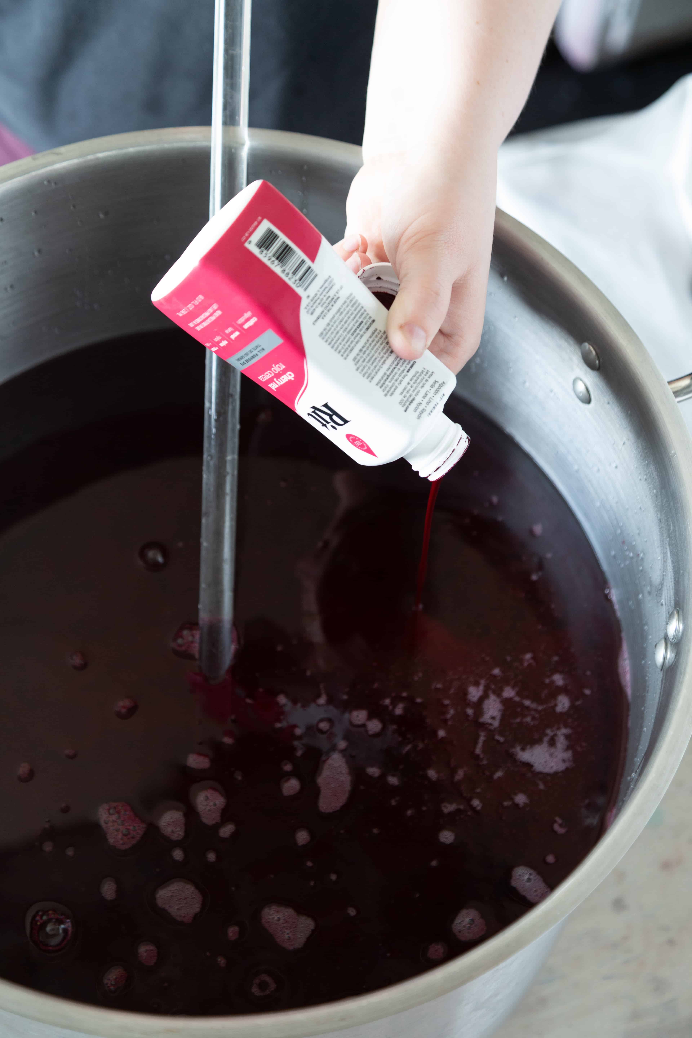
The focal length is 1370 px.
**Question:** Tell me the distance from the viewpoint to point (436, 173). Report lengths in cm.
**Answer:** Around 74.2 cm

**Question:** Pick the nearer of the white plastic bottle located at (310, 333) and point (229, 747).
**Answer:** The white plastic bottle located at (310, 333)

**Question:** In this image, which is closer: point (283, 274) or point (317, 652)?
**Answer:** Point (283, 274)

